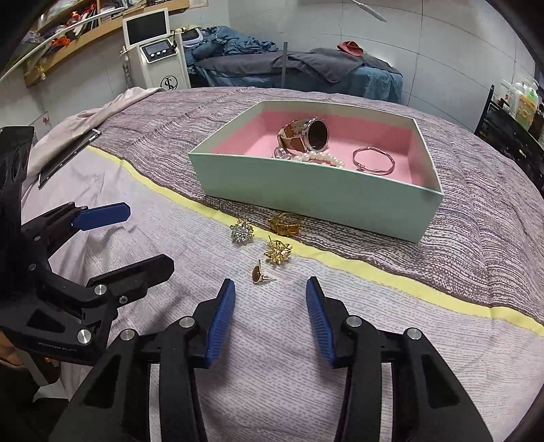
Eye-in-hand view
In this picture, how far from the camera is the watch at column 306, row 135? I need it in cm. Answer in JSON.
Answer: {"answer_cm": 20.4}
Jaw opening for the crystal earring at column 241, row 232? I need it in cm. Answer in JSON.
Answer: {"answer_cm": 1.8}
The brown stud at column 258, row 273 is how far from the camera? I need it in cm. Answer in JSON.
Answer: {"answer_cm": 13.5}
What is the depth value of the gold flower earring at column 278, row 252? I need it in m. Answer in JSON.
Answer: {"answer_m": 0.142}
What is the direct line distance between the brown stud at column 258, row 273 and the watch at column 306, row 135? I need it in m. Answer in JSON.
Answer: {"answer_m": 0.152}
